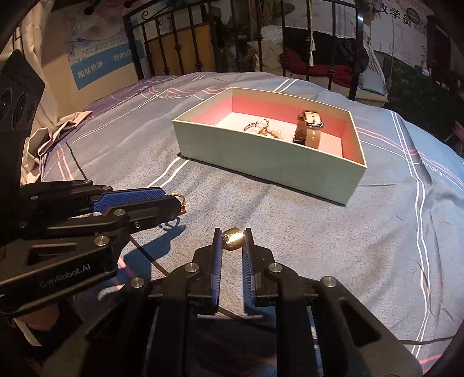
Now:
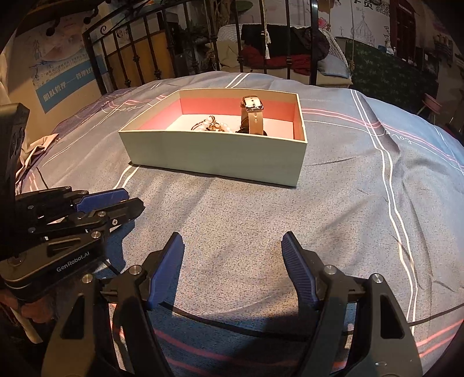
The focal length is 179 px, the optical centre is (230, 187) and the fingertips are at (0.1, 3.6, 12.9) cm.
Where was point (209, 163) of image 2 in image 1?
[267, 169]
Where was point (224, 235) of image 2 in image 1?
[282, 245]
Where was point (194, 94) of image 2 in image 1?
[247, 94]
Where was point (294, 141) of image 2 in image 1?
[353, 162]
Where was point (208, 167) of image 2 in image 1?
[265, 173]
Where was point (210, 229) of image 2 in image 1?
[268, 237]
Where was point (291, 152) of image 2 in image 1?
[349, 173]
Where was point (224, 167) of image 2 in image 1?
[282, 176]
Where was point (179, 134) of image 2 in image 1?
[236, 134]
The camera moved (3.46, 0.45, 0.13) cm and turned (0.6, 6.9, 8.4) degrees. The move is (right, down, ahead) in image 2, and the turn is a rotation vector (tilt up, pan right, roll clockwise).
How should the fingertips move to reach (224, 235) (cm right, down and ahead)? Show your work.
Same point in image 1: (282, 245)
Lens distortion: too large to triangulate
Depth ≈ 13.1 cm
Right of the camera = (x − centre x) × depth ÷ focal length = (224 − 230) × 13.1 ÷ 179 = -0.4 cm
Down from the camera = (y − centre y) × depth ÷ focal length = (235 − 187) × 13.1 ÷ 179 = 3.5 cm
Offset = (right, down, depth) − fingertips = (-0.4, 3.5, 13.1) − (0.1, 3.6, 12.9) = (-0.5, -0.1, 0.2) cm
Between the fingers? yes
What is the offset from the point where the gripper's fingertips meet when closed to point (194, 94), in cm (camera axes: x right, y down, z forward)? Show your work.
Same point in image 1: (247, 94)
Lens distortion: too large to triangulate
Depth ≈ 26.7 cm
Right of the camera ≈ -6.1 cm
Down from the camera ≈ -15.6 cm
Offset = (right, down, depth) − fingertips = (-6.1, -15.6, 26.7) − (0.1, 3.6, 12.9) = (-6.2, -19.2, 13.8) cm
Between the fingers? no
